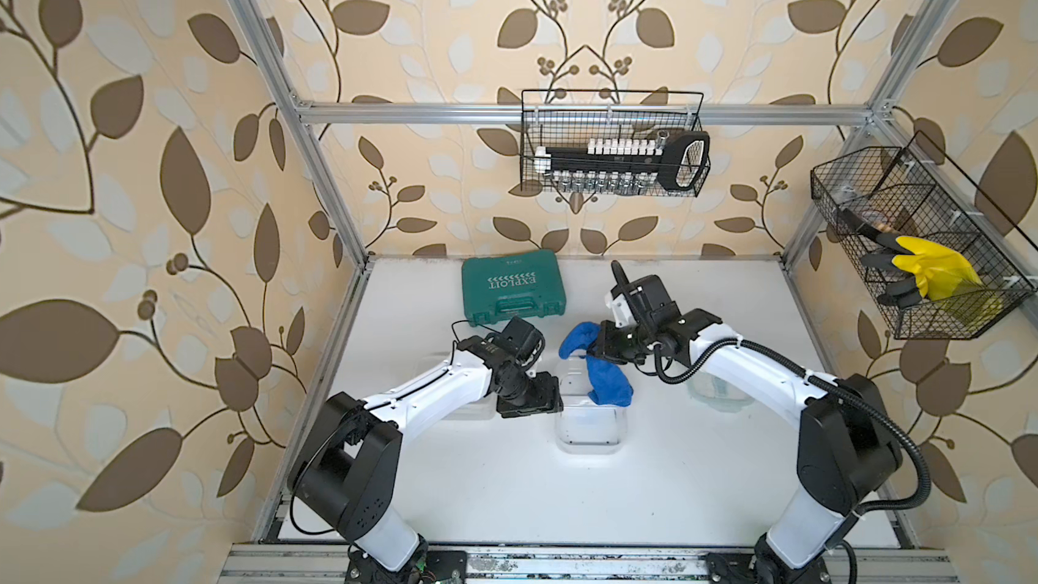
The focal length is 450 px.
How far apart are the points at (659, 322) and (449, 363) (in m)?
0.32
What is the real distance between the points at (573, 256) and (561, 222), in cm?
12.6
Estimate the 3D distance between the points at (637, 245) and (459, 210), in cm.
48.4
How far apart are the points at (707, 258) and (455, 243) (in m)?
0.70
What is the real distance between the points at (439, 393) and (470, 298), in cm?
56.7
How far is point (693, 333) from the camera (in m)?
0.63
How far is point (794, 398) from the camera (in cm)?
49.7
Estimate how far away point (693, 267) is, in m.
1.22
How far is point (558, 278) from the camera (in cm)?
112.5
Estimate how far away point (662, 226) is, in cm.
118.7
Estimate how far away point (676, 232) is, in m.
1.21
